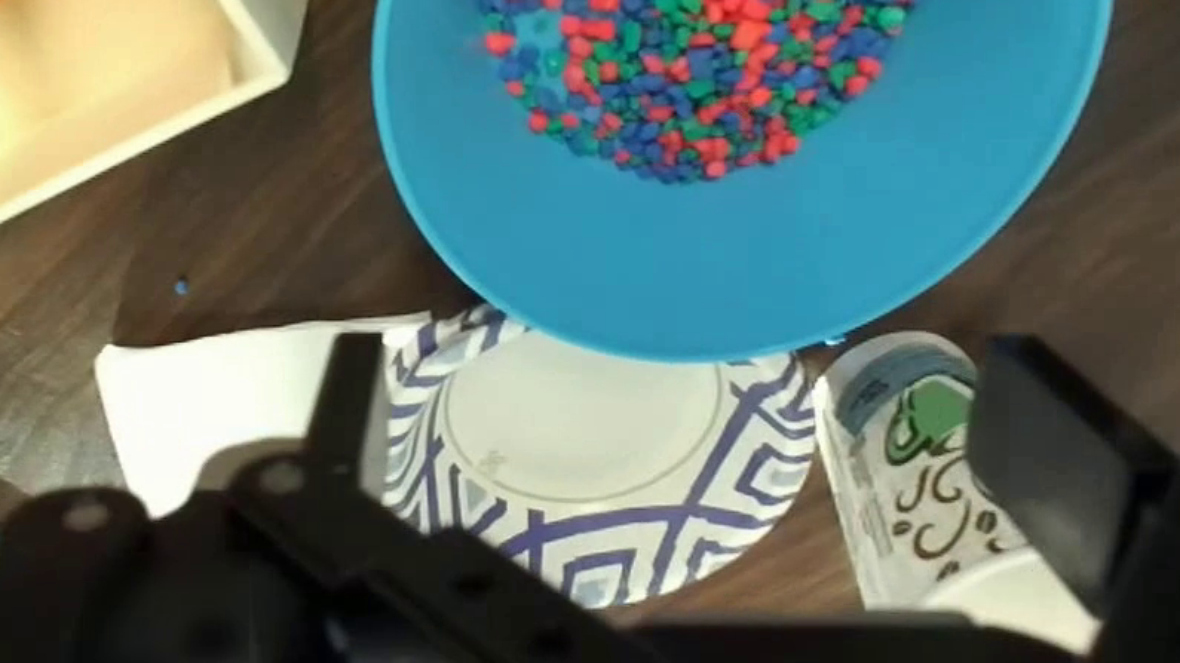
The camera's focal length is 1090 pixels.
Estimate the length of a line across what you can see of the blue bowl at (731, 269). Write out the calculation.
Actual span ≈ 17.3 cm
Edges: (374, 37), (1105, 37)
Span in the image = 1105 - 374 = 731 px
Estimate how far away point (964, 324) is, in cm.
39.0
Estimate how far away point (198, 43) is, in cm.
31.6
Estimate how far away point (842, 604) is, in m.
0.47
